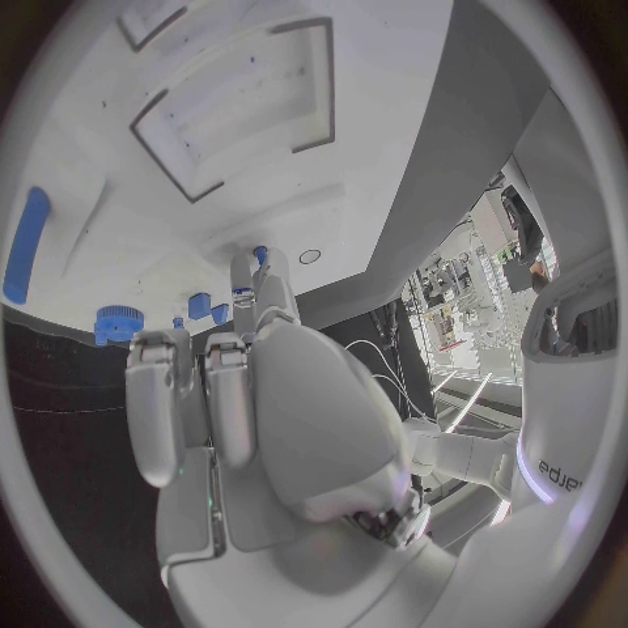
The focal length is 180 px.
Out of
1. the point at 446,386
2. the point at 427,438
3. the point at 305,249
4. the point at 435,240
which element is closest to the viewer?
the point at 305,249

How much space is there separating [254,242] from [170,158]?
0.279 ft

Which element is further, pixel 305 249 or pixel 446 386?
pixel 446 386

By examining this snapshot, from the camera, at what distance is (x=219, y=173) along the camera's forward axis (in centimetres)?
5.9

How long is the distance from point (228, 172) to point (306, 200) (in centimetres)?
6.0

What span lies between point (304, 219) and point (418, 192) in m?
0.112

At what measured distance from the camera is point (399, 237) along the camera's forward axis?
0.202 meters

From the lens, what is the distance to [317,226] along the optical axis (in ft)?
0.451

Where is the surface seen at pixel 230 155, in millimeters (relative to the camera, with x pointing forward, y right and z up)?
(55, -30, 50)

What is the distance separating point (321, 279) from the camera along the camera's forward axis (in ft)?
0.790

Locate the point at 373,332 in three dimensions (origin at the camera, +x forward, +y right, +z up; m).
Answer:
(0.783, 0.302, -0.072)

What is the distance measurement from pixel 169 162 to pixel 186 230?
0.192 ft

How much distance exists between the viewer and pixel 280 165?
80mm

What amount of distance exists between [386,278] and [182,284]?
1.147ft

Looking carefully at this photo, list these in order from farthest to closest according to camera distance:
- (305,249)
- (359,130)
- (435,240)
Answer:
1. (435,240)
2. (305,249)
3. (359,130)

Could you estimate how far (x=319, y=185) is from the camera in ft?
0.330

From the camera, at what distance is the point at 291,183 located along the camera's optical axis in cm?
9.3

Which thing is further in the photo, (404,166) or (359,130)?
(404,166)

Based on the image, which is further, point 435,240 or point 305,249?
point 435,240

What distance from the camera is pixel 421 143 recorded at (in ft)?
0.277

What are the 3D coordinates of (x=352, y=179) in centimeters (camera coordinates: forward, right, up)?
(10.4, 3.0, 7.2)

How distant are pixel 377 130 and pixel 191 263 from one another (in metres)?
0.150

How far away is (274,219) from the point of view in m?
0.114
